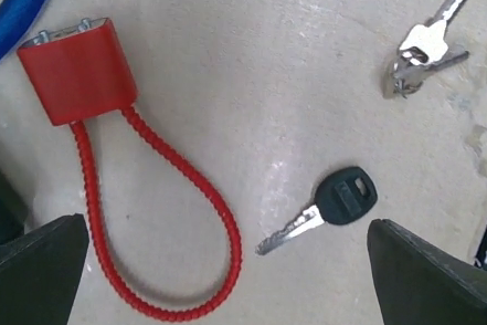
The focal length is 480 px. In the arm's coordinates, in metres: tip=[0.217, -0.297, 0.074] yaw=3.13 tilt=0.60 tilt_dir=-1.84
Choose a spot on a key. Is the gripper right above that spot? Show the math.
Key: pixel (346, 194)
Going straight down, the gripper lands at: (206, 167)
Error right in the picture ~ 0.064 m
Error up in the picture ~ -0.015 m
Picture right, in the arm's axes = (cos(yaw), sin(yaw)) = (cos(3.13), sin(3.13)) = (-1.000, 0.012)
Picture up, in the arm's axes = (-sin(yaw), cos(yaw)) = (-0.012, -1.000)
Move = error right * picture right + error up * picture up = 0.064 * (-1.000, 0.012) + (-0.015) * (-0.012, -1.000) = (-0.064, 0.016) m
Goal = tip + move = (0.217, -0.297) + (-0.064, 0.016) = (0.153, -0.281) m
Distance to move = sqrt((-0.064)**2 + 0.016**2) = 0.066 m
Lined up (within 0.02 m)? 0.066 >= 0.02, so no
